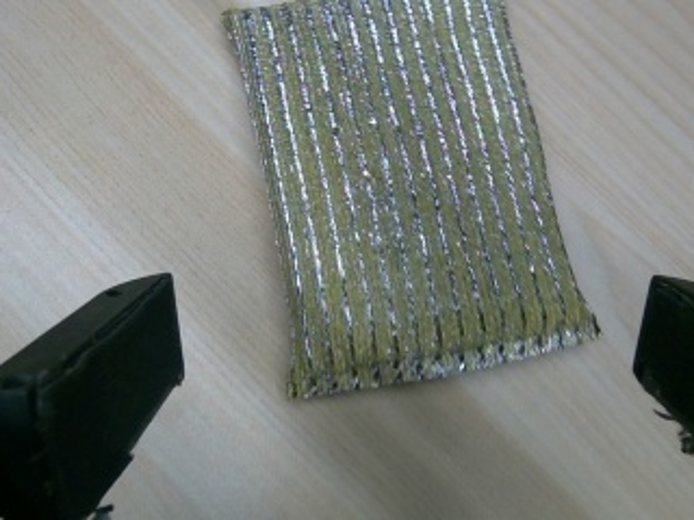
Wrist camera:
Q1. Estimate depth: the pale wood tabletop located at (46, 139). [mm] Format: JSON
A1. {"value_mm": 154}

Q2. Work out how far pixel (482, 484) is from pixel (174, 215). [mm] Format: JSON
A2. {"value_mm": 128}

